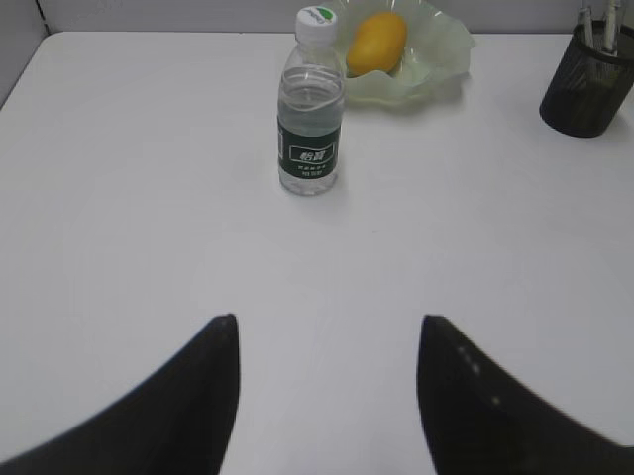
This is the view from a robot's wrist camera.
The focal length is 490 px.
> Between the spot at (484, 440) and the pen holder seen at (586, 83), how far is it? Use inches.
About 21.4 inches.
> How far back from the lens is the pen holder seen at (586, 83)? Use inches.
Roughly 20.5 inches from the viewpoint.
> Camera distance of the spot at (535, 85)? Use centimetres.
Close to 62.5 centimetres.
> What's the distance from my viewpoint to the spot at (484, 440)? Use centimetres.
About 7.7 centimetres.
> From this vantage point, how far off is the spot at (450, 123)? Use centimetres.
Looks like 56.5 centimetres.
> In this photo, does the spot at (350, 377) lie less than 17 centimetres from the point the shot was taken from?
nope
